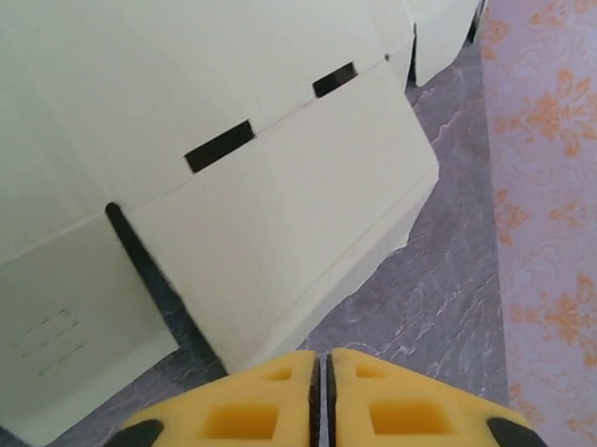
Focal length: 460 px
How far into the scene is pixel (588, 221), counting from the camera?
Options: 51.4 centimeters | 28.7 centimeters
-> 28.7 centimeters
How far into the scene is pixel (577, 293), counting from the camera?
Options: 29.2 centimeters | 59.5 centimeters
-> 29.2 centimeters
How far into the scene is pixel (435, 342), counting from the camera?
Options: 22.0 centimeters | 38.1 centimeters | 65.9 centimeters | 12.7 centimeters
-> 22.0 centimeters
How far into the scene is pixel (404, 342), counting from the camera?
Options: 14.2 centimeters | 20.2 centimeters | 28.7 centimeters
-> 20.2 centimeters
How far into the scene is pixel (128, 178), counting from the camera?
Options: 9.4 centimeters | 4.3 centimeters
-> 9.4 centimeters
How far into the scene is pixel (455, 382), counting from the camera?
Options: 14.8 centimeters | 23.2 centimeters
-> 23.2 centimeters
